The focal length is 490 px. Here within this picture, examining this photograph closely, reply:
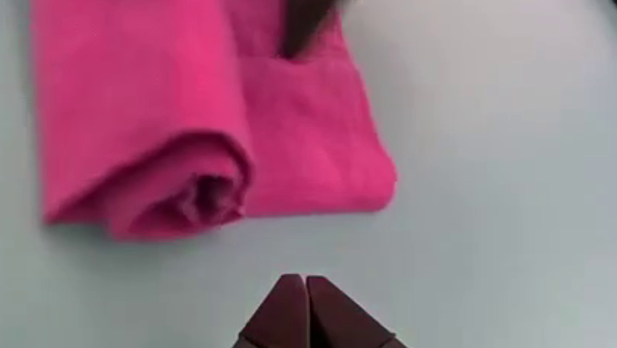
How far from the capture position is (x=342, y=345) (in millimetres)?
71

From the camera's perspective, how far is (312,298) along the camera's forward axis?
9.0 centimetres

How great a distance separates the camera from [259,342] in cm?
7.1

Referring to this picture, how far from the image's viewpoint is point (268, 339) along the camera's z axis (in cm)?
7.2

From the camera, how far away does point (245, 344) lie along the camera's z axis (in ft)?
0.230

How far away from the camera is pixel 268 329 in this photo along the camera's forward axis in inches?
2.99
